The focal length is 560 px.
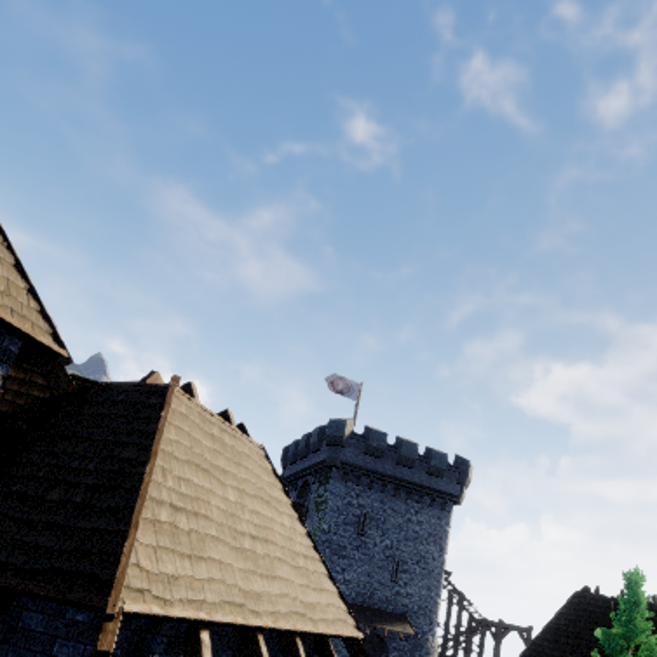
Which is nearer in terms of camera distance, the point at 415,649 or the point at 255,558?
the point at 255,558

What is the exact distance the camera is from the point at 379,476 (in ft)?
121

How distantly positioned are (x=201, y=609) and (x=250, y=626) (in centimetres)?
106

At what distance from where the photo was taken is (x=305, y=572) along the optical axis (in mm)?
9700

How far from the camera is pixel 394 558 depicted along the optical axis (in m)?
35.5

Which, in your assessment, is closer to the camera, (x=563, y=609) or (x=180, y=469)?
(x=180, y=469)

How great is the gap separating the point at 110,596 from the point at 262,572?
343 cm

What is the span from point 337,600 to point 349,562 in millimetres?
25988

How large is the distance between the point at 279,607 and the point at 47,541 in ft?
11.5

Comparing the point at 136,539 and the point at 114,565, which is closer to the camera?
the point at 114,565

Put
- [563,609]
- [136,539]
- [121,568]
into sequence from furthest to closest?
1. [563,609]
2. [136,539]
3. [121,568]

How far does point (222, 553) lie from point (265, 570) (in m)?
1.18

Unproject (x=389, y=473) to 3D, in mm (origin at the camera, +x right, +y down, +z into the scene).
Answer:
(4292, 10254, 37258)

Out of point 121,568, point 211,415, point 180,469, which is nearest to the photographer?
point 121,568

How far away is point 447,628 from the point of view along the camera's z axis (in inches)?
1612

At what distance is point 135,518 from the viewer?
6.05 m

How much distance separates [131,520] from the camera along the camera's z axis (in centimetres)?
601

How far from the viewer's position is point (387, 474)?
37.1 metres

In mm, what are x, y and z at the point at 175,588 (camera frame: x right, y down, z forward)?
(-1693, 2919, 5963)

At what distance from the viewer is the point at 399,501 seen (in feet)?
122

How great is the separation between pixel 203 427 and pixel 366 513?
95.8 ft

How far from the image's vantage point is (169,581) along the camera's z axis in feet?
19.6

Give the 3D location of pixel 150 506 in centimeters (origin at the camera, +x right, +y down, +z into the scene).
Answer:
(-207, 214, 648)
